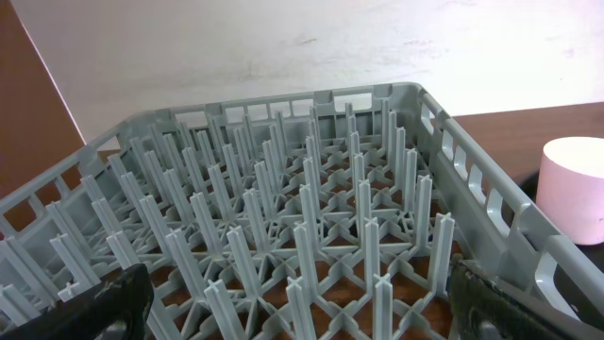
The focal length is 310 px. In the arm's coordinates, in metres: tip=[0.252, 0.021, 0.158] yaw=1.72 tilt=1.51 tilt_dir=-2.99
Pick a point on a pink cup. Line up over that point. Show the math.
Pink cup: pixel (571, 175)
Where the gripper would land: below the image
Gap right in the image ≈ 0.224 m
Gap up in the image ≈ 0.159 m
Image right, in the arm's axes = (cos(yaw), sin(yaw)) = (cos(1.72), sin(1.72)) = (-0.149, 0.989)
Image up, in the arm's axes = (-sin(yaw), cos(yaw)) = (-0.989, -0.149)
Move = gap right × image right + gap up × image up = 0.224 × (-0.149, 0.989) + 0.159 × (-0.989, -0.149) = (-0.191, 0.198) m
Target = tip + move = (0.252, 0.021) + (-0.191, 0.198) = (0.061, 0.219) m
Length of the move = √((-0.191)² + 0.198²) = 0.275 m
Lined up already (within 0.02 m)? 0.275 ≥ 0.02, so no
